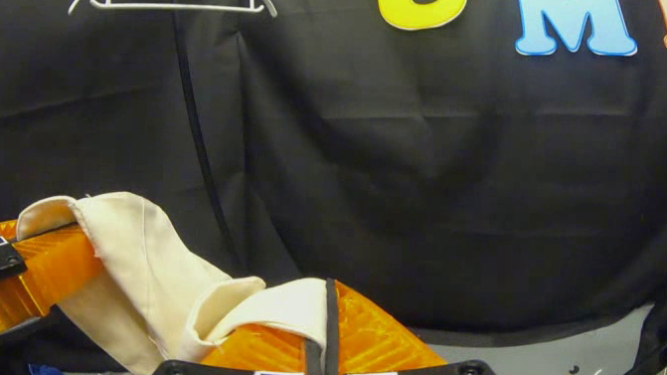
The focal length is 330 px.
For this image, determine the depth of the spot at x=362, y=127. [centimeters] 76.5
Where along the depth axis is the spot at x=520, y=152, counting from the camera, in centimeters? 61.8
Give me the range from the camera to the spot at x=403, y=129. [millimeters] 723
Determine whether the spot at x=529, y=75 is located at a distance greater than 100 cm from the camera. Nope.
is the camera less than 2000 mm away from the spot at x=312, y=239 Yep.
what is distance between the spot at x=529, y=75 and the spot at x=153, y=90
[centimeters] 89.2
